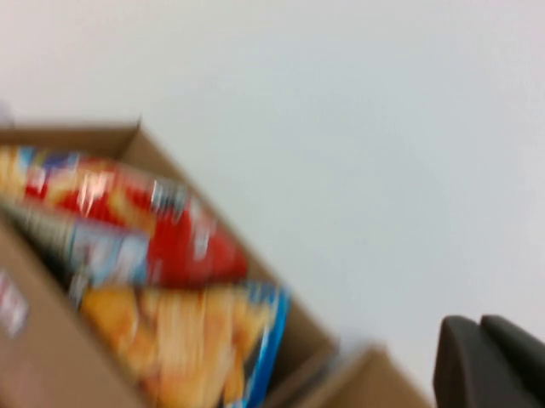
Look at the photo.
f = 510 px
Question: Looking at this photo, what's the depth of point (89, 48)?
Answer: The camera is separated from point (89, 48) by 54.9 centimeters.

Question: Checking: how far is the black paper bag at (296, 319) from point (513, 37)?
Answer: I can't answer that: there isn't a black paper bag in the photo.

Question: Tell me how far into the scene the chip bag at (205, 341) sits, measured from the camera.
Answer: From the lens, the chip bag at (205, 341) is about 35.1 centimeters away.

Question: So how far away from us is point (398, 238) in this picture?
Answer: In this image, the depth of point (398, 238) is roughly 41.6 centimeters.

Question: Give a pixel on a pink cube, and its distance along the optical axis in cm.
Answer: I'd need a view that shows the pink cube, and this one doesn't.

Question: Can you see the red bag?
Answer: Yep.

